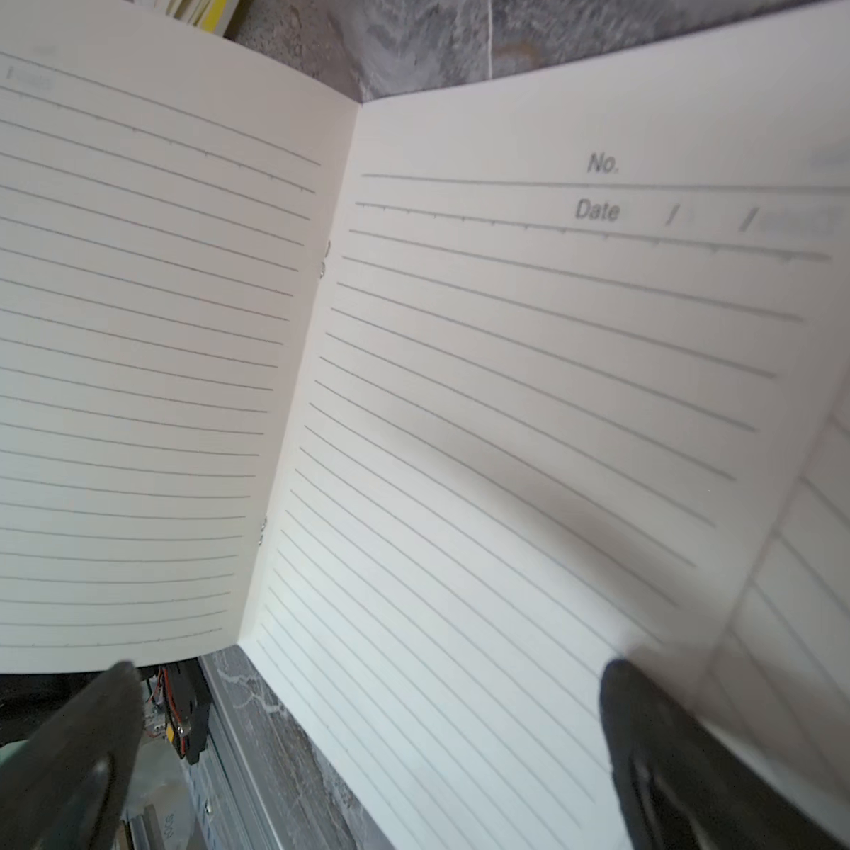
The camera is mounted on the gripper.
Straight-line distance, gripper fingertips to the lined notebook at <457, 394>, in centimeters? Leave out the unit.
Answer: 7.0
